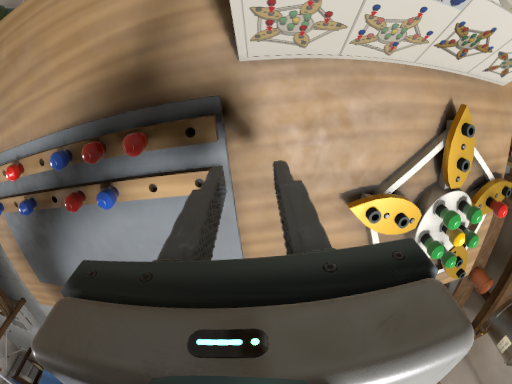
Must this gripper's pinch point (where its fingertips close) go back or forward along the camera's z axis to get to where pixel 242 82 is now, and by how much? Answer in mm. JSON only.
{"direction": "forward", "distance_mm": 49}

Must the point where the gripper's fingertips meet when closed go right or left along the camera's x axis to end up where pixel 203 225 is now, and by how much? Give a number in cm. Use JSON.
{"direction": "left", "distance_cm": 2.1}

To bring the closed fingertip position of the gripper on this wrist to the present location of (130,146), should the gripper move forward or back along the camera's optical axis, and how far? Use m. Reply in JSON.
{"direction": "forward", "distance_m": 0.021}

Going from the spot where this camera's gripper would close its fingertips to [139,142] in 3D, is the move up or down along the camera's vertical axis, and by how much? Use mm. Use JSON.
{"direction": "up", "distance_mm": 38}

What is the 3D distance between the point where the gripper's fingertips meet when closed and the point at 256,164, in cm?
9.3

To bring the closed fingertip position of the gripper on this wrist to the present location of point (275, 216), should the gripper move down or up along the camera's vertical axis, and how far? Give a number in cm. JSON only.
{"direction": "down", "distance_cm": 4.5}

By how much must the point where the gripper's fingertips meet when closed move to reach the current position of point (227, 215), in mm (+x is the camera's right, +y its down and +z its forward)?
(-31, 43, 109)

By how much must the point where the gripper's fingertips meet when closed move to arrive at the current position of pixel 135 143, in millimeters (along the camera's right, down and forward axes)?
(-117, -37, 23)

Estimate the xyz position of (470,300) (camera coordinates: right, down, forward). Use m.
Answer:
(2.120, 1.072, 1.640)

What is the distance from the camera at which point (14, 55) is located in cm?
21.0

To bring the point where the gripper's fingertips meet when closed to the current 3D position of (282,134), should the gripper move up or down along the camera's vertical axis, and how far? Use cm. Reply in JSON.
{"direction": "up", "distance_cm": 5.4}

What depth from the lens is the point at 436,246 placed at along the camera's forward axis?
27.7cm

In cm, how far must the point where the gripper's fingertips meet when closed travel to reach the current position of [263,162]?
9.3

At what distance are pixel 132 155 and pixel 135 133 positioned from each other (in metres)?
0.024

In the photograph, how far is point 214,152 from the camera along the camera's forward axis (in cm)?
28.1

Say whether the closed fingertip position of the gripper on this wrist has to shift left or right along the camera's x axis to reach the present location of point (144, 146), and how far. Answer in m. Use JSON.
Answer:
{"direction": "left", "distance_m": 0.113}

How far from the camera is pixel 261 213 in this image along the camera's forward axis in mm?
327

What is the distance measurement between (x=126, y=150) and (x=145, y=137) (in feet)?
0.100

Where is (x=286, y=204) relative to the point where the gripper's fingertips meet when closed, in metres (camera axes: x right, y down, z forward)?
(0.022, 0.019, -0.075)

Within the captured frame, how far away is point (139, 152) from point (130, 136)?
0.020 metres
